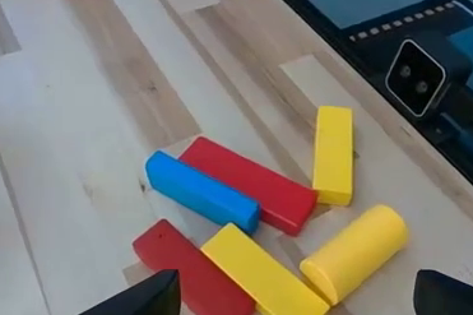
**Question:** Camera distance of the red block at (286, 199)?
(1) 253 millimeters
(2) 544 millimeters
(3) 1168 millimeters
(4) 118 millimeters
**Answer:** 1

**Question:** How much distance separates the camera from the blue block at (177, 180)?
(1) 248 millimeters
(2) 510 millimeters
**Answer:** 1

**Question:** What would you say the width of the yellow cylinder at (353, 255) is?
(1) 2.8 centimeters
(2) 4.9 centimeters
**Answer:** 1

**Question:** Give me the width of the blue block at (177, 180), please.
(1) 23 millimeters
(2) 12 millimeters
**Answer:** 1

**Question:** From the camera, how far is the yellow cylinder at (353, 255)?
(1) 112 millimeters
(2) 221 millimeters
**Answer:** 2

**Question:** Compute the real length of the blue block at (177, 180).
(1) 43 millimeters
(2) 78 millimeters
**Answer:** 2

